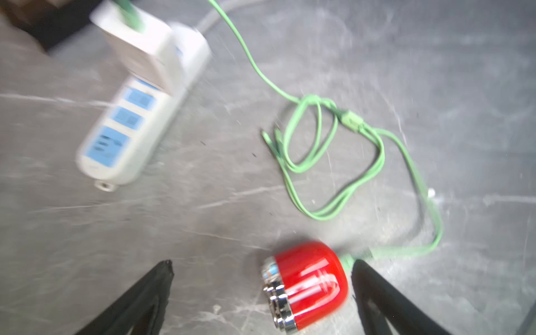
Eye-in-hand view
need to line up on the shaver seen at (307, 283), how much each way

Right 3.5 cm, down 5.7 cm

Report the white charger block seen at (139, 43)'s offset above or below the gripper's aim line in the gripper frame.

Up 10.2 cm

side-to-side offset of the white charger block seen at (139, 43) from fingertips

Left 10.2 cm

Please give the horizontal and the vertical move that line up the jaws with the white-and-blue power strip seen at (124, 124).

Left 14.5 cm, up 3.3 cm

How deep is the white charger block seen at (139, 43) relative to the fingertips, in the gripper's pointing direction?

12.0 cm

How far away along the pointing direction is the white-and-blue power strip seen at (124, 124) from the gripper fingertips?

13.2 cm

